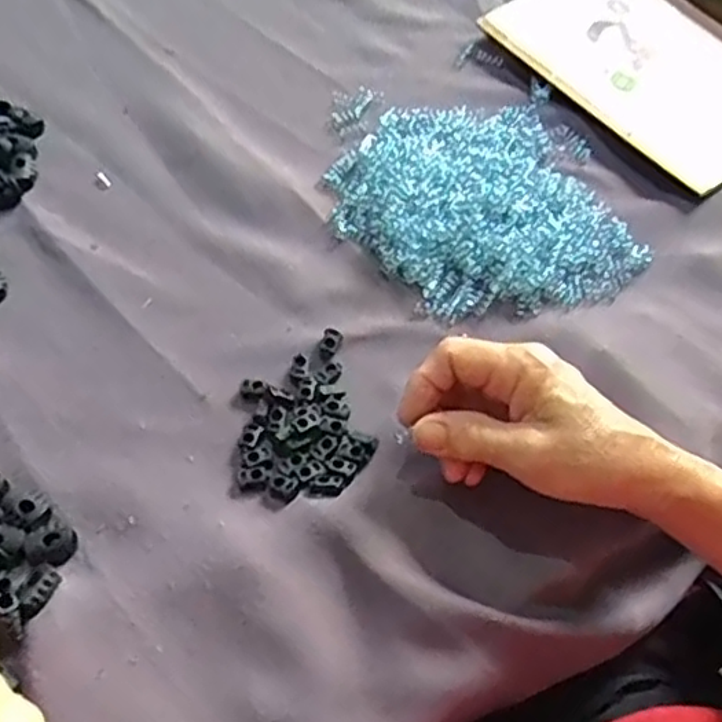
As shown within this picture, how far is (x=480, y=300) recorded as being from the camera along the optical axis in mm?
451

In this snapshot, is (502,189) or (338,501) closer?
(338,501)

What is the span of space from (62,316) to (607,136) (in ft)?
1.151

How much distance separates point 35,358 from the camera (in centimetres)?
43.9

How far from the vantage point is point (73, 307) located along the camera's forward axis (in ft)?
1.495

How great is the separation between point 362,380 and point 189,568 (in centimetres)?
12.8

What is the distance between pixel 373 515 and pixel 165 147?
0.286m

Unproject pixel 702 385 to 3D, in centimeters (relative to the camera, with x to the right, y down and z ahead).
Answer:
(18.4, 1.3, 41.7)

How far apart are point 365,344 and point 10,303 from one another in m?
0.197

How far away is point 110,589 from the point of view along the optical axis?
1.189 ft

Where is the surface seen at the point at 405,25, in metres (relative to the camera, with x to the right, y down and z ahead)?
(0.033, -0.242, 0.590)

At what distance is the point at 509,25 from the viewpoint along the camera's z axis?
569mm

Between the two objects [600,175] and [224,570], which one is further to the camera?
[600,175]

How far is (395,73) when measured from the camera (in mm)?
574

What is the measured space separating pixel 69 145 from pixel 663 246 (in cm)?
37.5

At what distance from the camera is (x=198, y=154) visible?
51.8 cm

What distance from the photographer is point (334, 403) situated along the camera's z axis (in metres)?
0.412

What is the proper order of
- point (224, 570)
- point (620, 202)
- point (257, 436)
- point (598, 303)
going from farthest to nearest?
point (620, 202), point (598, 303), point (257, 436), point (224, 570)

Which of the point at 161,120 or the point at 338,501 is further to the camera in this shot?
the point at 161,120

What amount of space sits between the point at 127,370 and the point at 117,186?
138 mm

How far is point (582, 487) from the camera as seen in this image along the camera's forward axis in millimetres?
344

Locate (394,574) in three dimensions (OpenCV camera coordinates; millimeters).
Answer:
(15, 96, 353)

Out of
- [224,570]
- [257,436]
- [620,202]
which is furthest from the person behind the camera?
[620,202]
